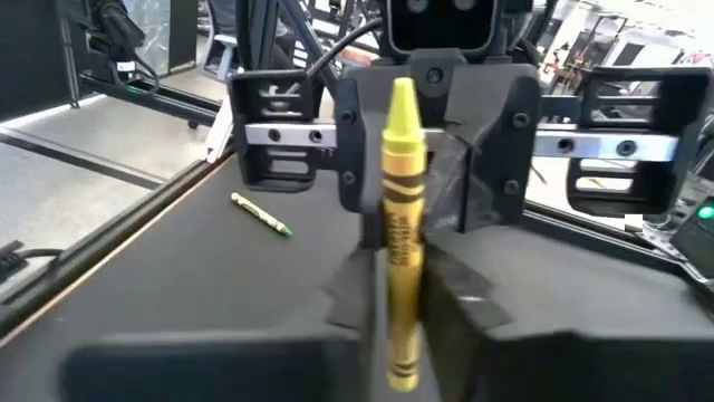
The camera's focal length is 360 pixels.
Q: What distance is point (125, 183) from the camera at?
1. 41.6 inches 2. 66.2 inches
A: 2
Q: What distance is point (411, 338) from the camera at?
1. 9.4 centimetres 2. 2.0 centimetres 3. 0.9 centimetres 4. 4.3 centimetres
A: 1
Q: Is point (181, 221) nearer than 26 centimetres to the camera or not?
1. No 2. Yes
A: 1
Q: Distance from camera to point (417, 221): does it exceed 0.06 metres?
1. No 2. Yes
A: 2
